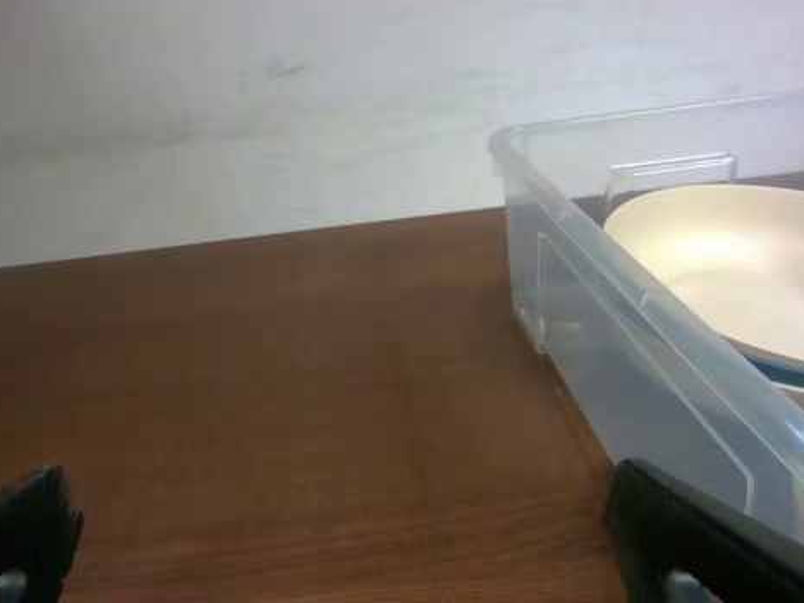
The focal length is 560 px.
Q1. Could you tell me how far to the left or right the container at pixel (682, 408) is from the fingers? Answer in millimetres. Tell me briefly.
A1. 125 mm right, roughly.

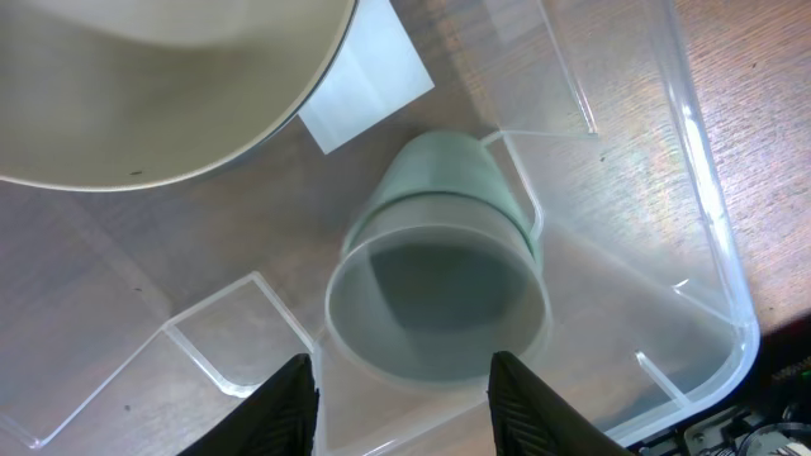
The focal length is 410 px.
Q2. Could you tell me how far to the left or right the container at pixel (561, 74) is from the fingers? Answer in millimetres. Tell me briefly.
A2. 90 mm right, roughly.

